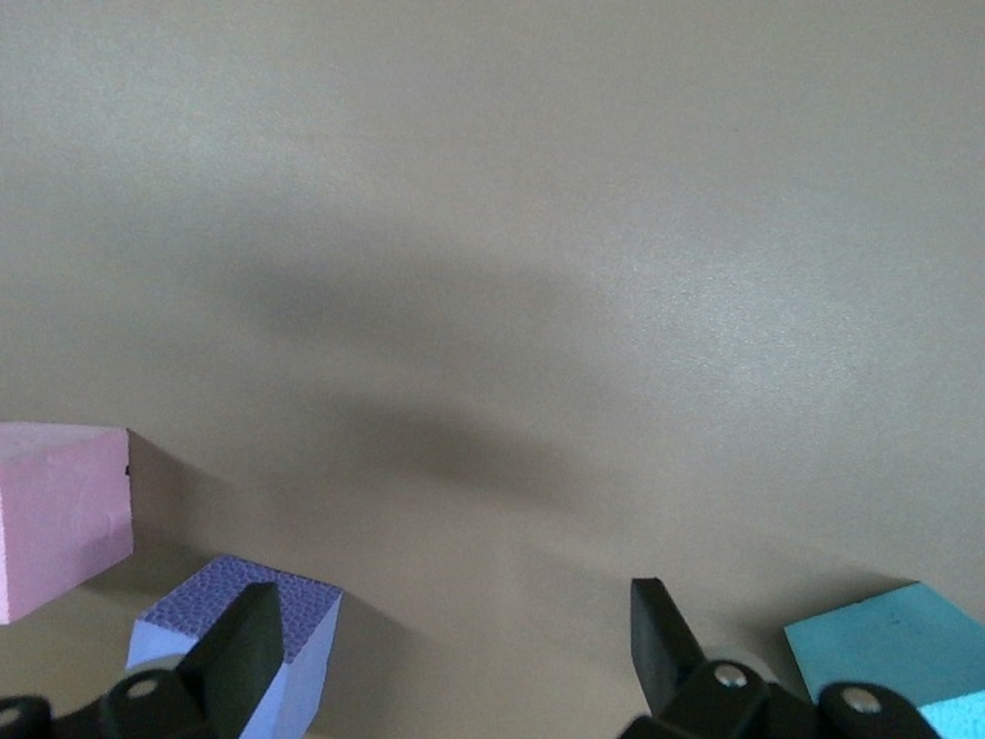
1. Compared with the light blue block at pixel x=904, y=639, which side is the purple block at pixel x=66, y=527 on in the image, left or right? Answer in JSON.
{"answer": "left"}
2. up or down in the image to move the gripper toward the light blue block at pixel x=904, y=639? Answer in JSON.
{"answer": "down"}
